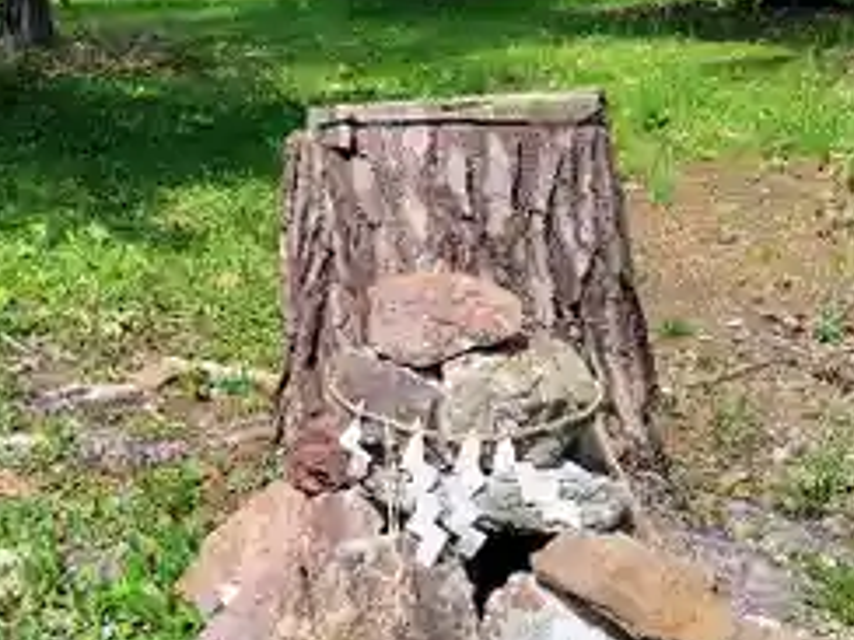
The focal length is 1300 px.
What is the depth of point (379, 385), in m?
2.916
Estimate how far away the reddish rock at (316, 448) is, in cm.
307.4
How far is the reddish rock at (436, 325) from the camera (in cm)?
298.0
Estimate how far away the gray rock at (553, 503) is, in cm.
275.0
